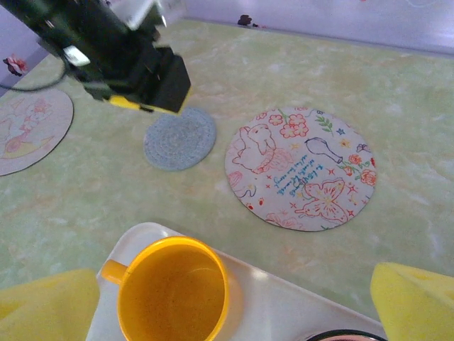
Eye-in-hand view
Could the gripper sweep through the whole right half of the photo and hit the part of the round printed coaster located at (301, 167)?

Yes

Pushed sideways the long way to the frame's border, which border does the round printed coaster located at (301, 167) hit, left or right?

Left

